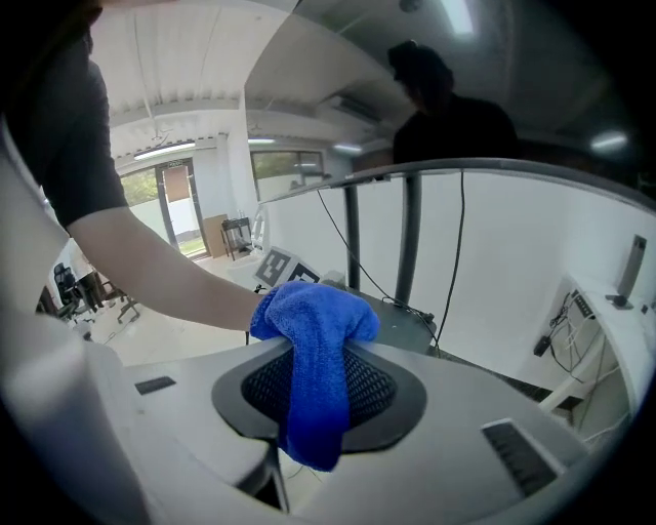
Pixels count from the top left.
The depth of the spot at 211,215 is 2.95 m.
The distance from the camera to the spot at 223,197 comes out to 2.96 m.
The distance from the spot at 211,215 to the spot at 267,240 is 2.52 m.
Between the spot at 199,166 and the spot at 267,240, the nearer to the camera turns out to be the spot at 267,240.
From the lens, the spot at 407,166 is about 0.21 m away.
The real-world distance between the spot at 407,166 and the spot at 286,203 is approximately 1.56 m.
